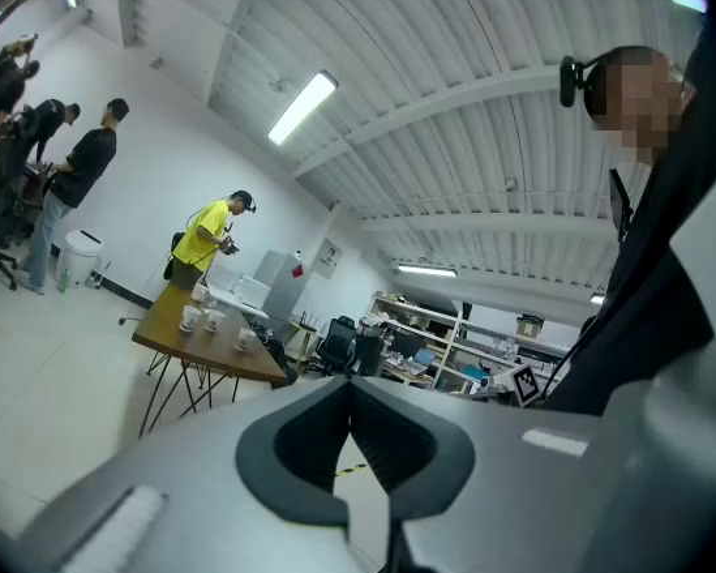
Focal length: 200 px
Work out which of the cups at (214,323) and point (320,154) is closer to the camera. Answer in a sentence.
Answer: Of the cups at (214,323) and point (320,154), the one in front from the camera's view is the cups at (214,323).
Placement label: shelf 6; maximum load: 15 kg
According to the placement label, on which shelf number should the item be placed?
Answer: The item should be placed on shelf 6.
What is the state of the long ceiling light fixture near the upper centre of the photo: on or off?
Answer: Switched on
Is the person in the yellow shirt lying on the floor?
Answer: No, the person in the yellow shirt is standing.
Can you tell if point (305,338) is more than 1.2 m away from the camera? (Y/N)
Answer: Y.
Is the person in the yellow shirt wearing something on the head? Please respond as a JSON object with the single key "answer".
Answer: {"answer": "yes"}
